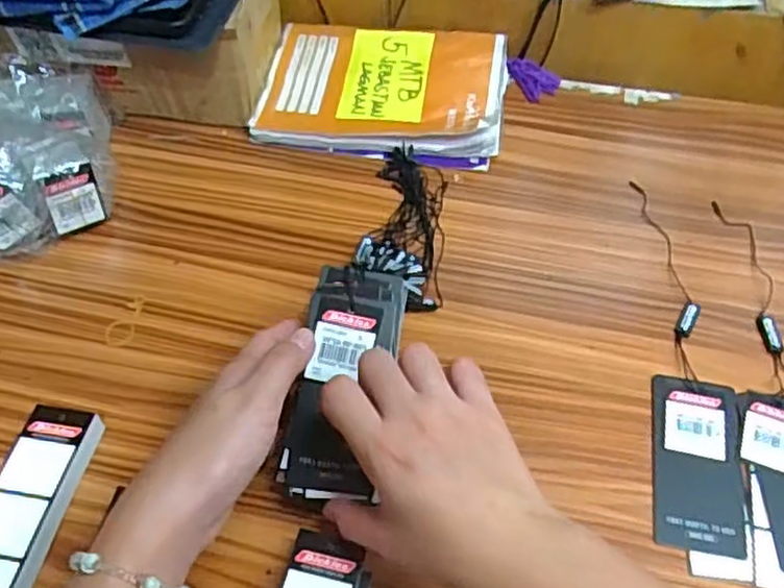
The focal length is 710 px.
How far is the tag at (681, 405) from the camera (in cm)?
46.9
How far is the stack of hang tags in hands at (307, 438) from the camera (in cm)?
40.5
